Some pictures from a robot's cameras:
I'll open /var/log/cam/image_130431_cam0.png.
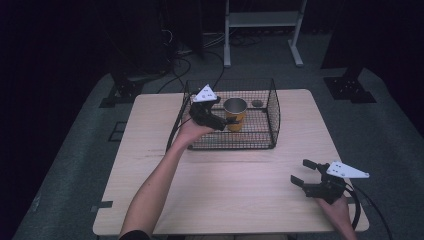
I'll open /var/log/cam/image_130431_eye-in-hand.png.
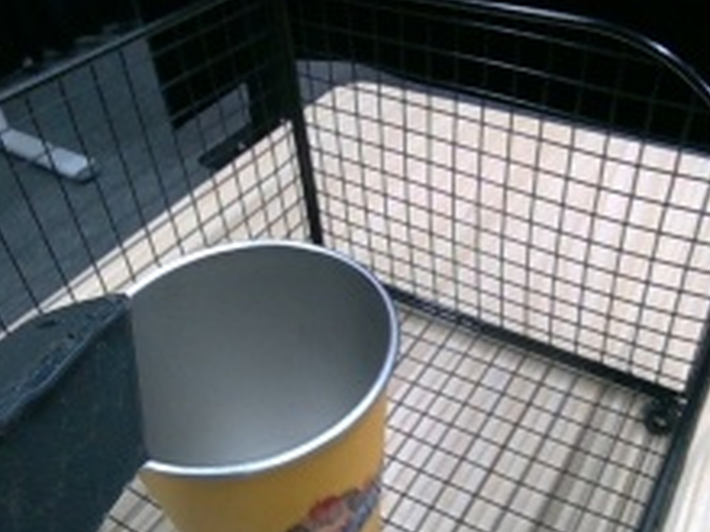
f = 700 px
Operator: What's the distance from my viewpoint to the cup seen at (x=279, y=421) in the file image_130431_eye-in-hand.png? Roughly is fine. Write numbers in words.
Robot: Two hundred sixty-four millimetres
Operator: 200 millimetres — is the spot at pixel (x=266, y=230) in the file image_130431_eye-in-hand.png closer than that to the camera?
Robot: No
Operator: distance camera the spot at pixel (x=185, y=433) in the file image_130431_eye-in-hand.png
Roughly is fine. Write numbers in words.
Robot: Two hundred forty millimetres
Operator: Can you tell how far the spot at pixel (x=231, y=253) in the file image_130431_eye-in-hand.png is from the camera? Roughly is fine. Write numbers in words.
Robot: Two hundred twenty-one millimetres
